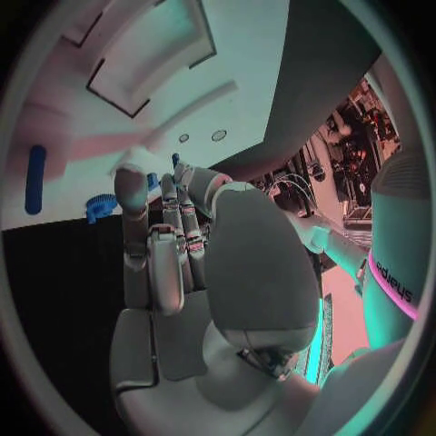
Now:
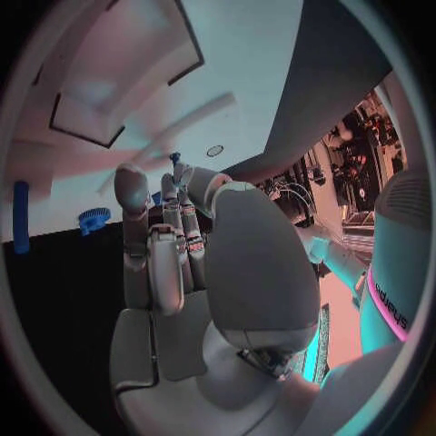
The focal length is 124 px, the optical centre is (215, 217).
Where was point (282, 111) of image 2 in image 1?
[278, 99]
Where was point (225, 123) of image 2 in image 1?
[229, 109]
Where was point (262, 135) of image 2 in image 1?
[261, 123]
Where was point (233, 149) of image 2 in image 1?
[235, 135]
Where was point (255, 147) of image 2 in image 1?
[255, 136]
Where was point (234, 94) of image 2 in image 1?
[237, 82]
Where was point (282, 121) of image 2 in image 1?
[279, 109]
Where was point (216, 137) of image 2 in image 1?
[221, 121]
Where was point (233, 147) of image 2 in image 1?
[235, 133]
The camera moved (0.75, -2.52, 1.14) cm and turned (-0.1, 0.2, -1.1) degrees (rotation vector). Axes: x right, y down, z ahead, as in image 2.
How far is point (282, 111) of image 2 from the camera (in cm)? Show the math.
In image 1: (278, 99)
Lens distortion: too large to triangulate
Depth by eye ≈ 11.6 cm
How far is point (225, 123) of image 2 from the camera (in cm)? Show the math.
In image 1: (229, 109)
Lens distortion: too large to triangulate
Depth by eye ≈ 11.2 cm
